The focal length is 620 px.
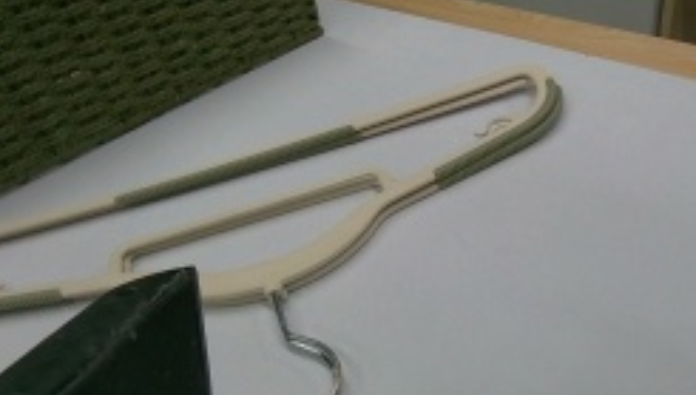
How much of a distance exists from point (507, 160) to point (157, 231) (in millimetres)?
204

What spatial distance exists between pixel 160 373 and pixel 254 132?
36.7 cm

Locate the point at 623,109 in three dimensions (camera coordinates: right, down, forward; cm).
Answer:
(17.5, -5.6, 37.6)

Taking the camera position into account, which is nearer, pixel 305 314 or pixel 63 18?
pixel 305 314

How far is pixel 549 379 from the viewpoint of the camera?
9.11 inches

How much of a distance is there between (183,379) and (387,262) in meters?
0.225

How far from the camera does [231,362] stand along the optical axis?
27.5cm

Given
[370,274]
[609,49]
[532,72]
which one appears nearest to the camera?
[370,274]

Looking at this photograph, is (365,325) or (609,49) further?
(609,49)

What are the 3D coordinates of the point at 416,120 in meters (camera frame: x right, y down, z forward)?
(0.046, -0.050, 0.408)

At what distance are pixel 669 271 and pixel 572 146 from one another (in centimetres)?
11.3

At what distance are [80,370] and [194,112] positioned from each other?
42.7cm

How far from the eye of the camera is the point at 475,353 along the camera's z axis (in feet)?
0.819

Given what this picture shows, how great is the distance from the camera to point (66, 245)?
0.371m

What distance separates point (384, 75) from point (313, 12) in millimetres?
110

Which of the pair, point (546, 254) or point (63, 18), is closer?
point (546, 254)

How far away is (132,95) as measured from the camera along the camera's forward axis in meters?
0.463

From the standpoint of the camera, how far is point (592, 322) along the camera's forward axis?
0.250 metres

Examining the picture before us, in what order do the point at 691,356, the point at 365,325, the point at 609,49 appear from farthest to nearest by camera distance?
1. the point at 609,49
2. the point at 365,325
3. the point at 691,356

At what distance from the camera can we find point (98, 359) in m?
0.070

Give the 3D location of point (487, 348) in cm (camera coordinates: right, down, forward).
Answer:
(5.9, 6.3, 25.1)

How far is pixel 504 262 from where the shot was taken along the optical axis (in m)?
0.289

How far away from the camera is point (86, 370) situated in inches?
2.66
